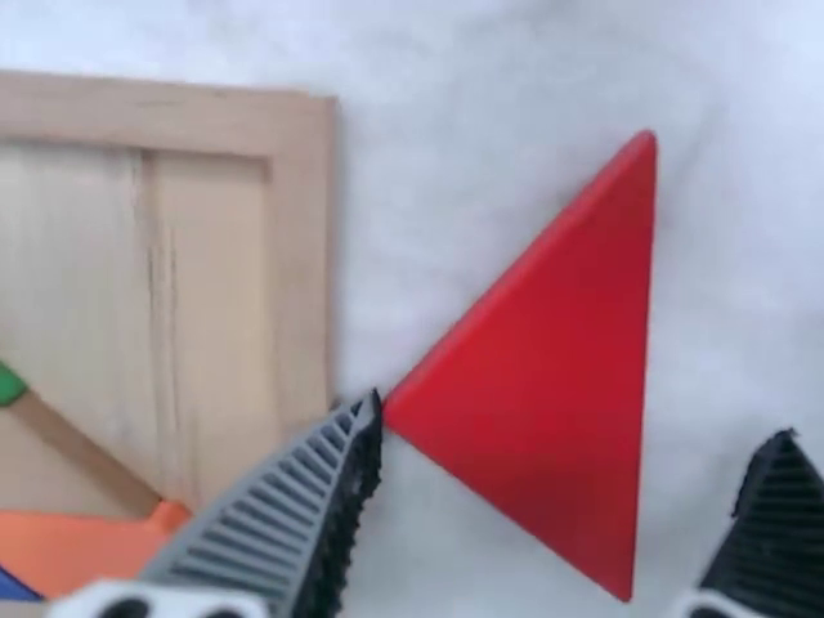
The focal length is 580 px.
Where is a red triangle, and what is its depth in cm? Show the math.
Pixel: (524, 402)
Endpoints: (428, 354), (644, 366)
Size in pixels = √((644 - 428)² + (366 - 354)²) = 216 px
Actual size ≈ 4.0 cm
Depth = focal length × actual size / size in pixels = 580 × 4.0 / 216 = 10.7 cm
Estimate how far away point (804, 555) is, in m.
0.082
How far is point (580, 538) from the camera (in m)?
0.121
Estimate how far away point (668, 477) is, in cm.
11.9
